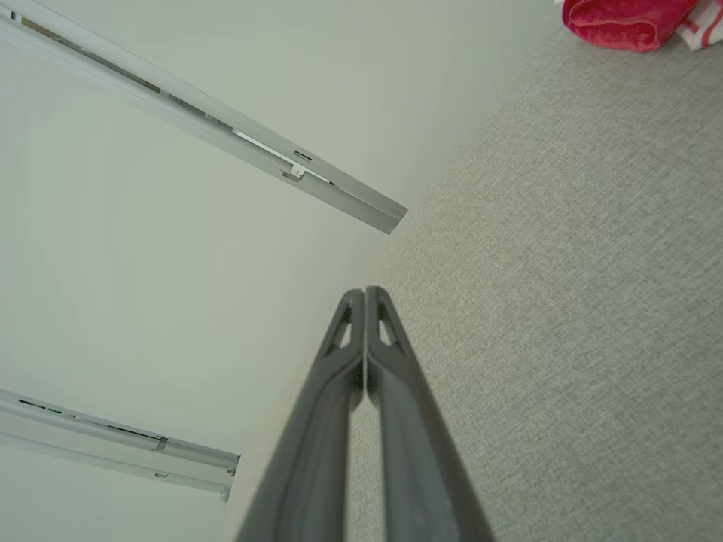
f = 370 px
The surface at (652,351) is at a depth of 0.154 m.
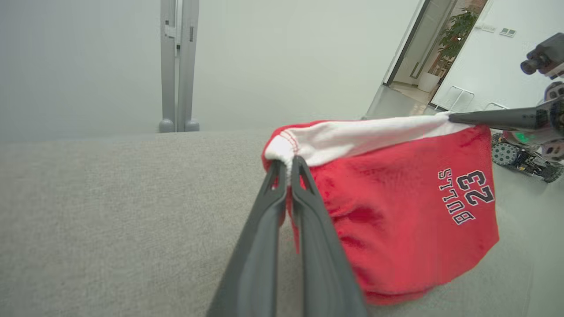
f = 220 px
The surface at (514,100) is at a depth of 2.719 m.
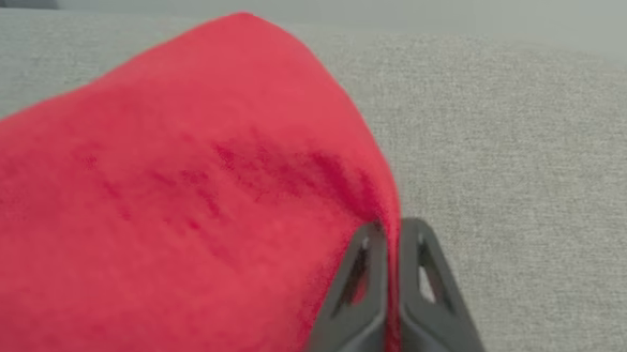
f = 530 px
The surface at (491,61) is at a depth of 0.269 m.
